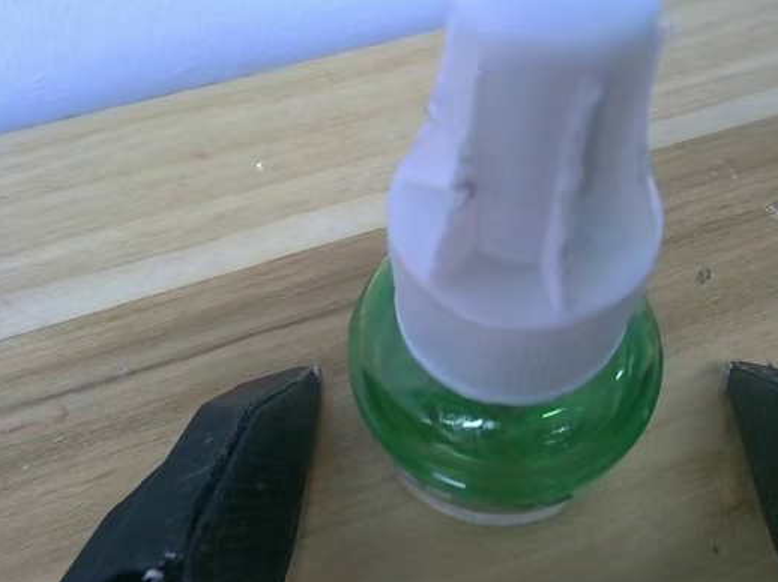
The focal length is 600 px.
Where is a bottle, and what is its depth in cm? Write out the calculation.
Location: (505, 341)
Edges: (389, 249), (658, 249)
Size in the image = 658 - 389 = 269 px
Real size ≈ 2.7 cm
Depth = focal length · real size / size in the image = 600 · 2.7 / 269 = 6.0 cm
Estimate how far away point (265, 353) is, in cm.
10.9
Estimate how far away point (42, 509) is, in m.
0.094
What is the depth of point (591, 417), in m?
0.079
